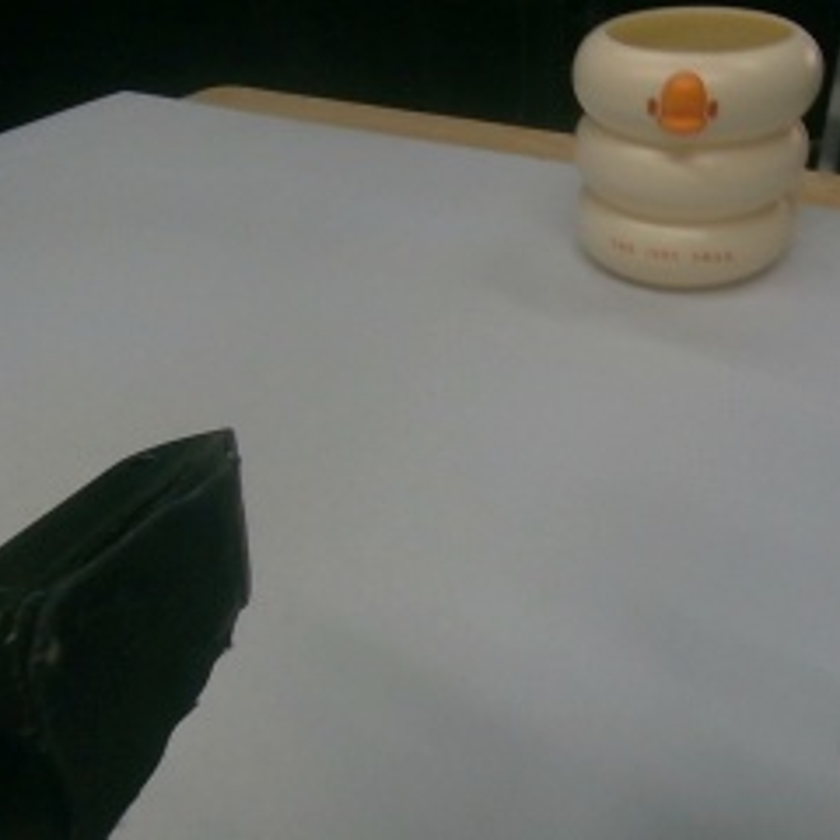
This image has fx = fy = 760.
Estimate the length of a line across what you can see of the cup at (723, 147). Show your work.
True size ≈ 9.5 cm
Opposite edges: (579, 147), (806, 147)
Size in pixels = 806 − 579 = 227 px
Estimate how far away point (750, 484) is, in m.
0.248
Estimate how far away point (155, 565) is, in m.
0.069
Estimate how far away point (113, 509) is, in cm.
6.9
